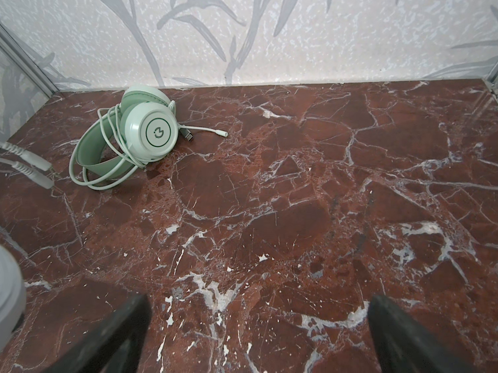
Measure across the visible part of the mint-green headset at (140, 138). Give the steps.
Real size ~ 13.6 cm
Endpoints: (122, 96), (151, 162)
Apparent size = sqrt((151 - 122)**2 + (162 - 96)**2) = 72 px
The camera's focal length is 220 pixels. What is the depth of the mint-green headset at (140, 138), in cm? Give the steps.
Depth = focal length * real size / apparent size = 220 * 13.6 / 72 = 41.6 cm
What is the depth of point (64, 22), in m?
0.555
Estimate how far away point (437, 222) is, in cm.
31.4
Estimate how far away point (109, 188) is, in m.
0.435
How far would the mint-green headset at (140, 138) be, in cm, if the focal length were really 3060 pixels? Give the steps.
Depth = focal length * real size / apparent size = 3060 * 13.6 / 72 = 578.0 cm
